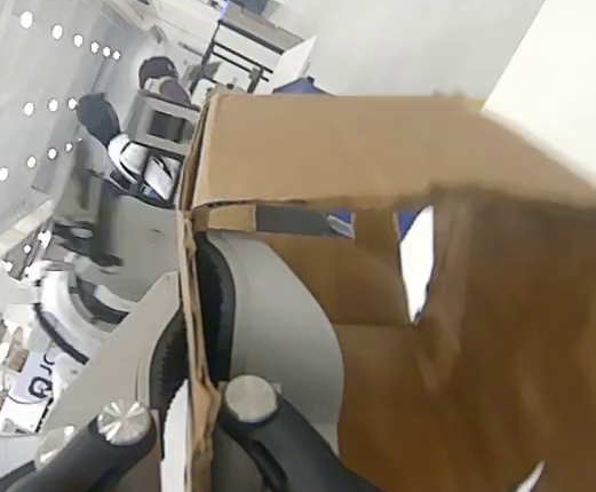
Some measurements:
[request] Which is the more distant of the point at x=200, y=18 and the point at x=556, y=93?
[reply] The point at x=200, y=18
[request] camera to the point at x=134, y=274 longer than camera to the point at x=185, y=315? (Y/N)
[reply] Y
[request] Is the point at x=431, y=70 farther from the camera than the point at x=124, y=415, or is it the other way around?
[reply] The point at x=431, y=70
